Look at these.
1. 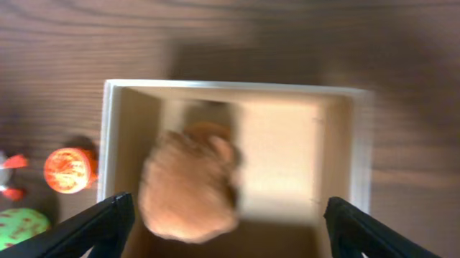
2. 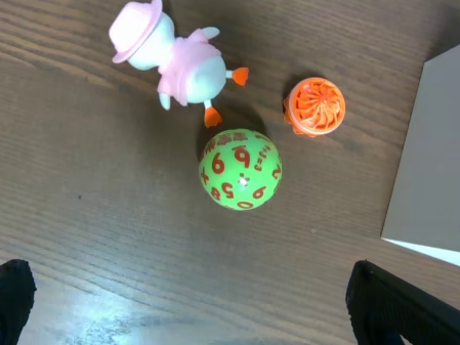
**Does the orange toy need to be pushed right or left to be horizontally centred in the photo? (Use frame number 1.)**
right

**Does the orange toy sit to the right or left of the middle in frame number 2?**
right

